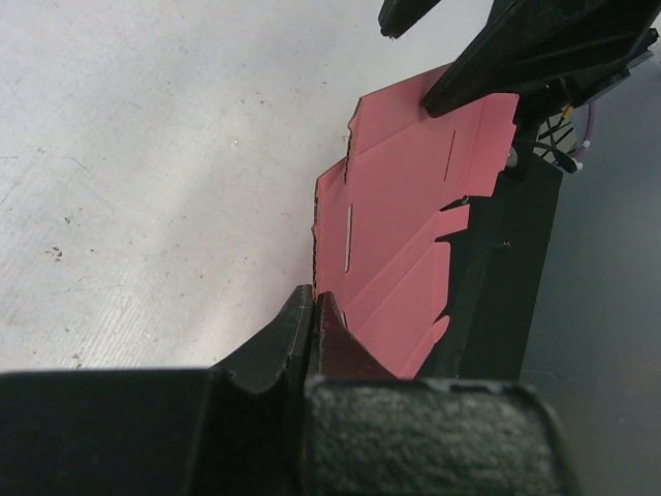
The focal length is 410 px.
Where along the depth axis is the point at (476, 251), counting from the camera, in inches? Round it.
17in

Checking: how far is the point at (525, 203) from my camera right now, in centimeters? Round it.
46cm

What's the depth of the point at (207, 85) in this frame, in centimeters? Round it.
36cm

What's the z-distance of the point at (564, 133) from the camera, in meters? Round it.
0.51m

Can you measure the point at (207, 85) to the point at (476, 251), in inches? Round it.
12in

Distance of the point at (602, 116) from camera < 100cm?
yes

